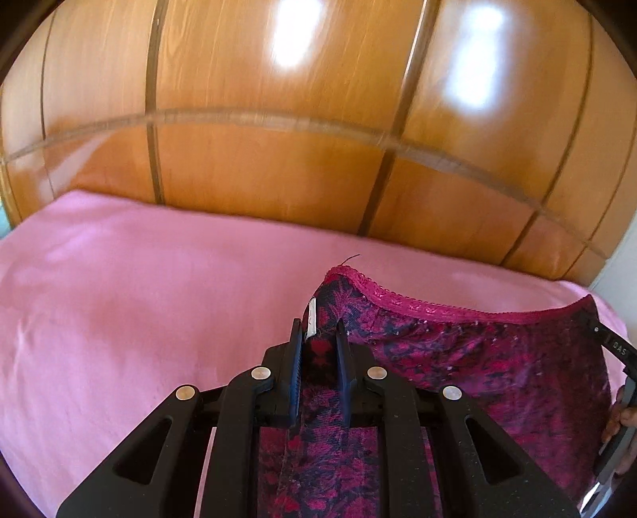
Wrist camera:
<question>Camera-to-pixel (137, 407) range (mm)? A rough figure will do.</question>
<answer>124 mm</answer>
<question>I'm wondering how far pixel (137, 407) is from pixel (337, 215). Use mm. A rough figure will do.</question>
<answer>375 mm</answer>
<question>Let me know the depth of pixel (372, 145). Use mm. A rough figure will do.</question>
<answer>320 mm</answer>
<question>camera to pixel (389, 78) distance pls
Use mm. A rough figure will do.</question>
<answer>252 mm</answer>
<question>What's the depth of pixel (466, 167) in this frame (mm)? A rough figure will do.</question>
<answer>327 mm</answer>
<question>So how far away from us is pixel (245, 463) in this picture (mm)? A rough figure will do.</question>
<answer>41 mm</answer>
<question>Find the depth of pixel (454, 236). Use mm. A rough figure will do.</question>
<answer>417 mm</answer>
